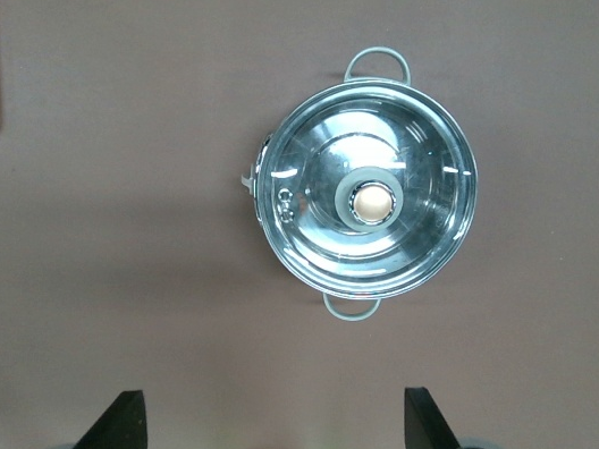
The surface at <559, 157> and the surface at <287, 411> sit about 21.5 in from each other.
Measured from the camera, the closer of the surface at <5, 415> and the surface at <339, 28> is the surface at <339, 28>.
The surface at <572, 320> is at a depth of 25.3 in.
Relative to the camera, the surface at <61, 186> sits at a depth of 24.4 in.
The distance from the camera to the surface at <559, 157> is 23.5 in.
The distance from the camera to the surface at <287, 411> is 26.8 in.
